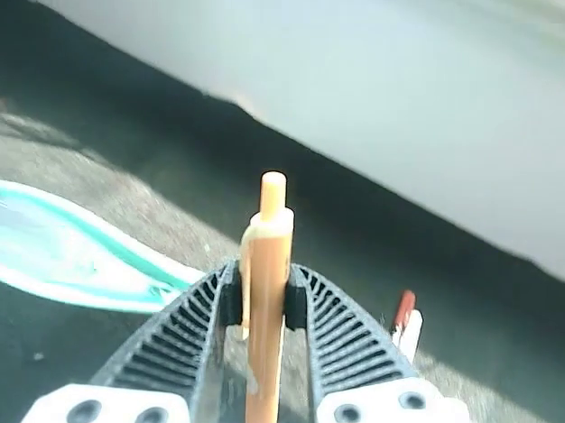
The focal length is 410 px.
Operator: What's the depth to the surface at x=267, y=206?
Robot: approximately 12.5 cm
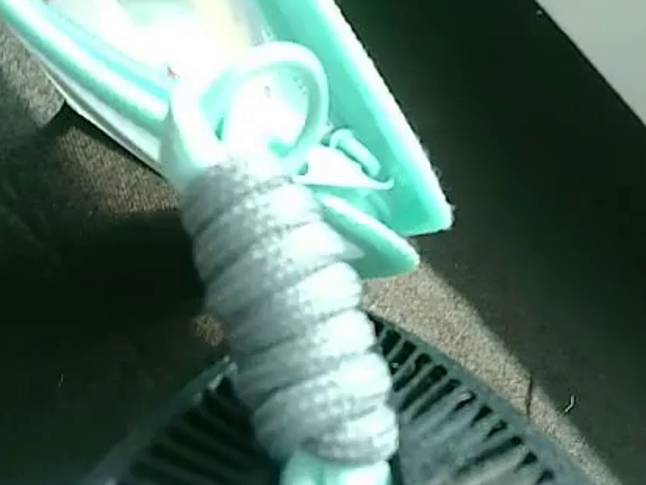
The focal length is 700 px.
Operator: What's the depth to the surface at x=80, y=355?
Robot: approximately 27.6 cm
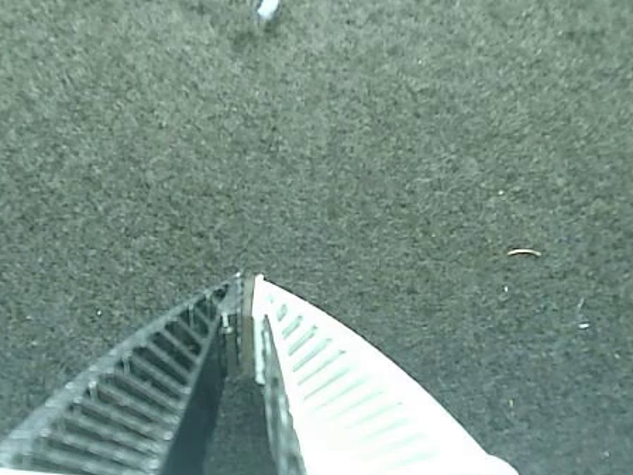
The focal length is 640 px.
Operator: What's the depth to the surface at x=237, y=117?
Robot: approximately 16.8 cm
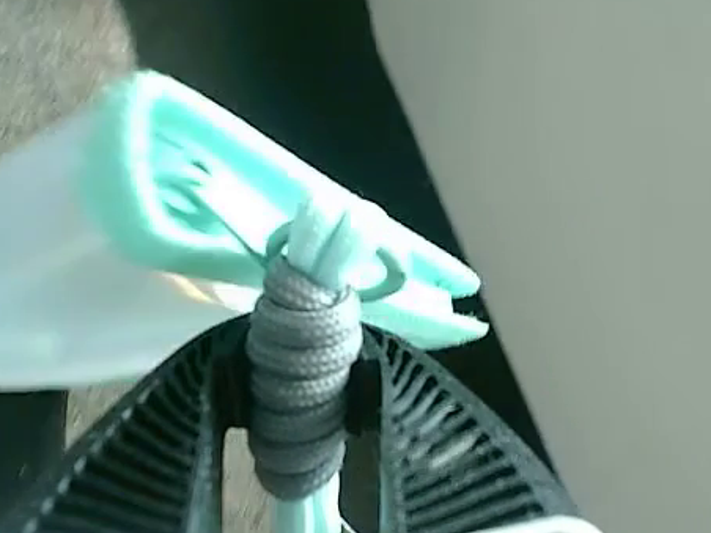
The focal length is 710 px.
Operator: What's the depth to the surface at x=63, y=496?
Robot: approximately 8.6 cm
